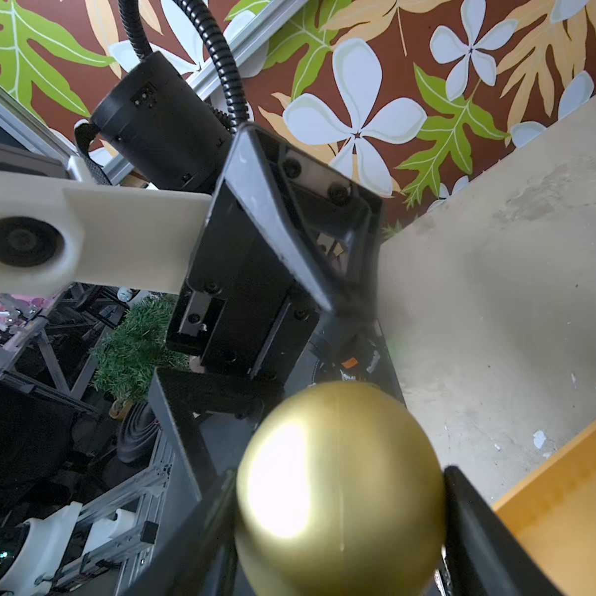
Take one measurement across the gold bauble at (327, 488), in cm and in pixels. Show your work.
True size ≈ 5.0 cm
Edges: (237, 488), (444, 488)
Apparent size = 444 − 237 = 207 px
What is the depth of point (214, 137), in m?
0.196
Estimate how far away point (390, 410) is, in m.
0.086
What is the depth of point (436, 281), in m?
0.564
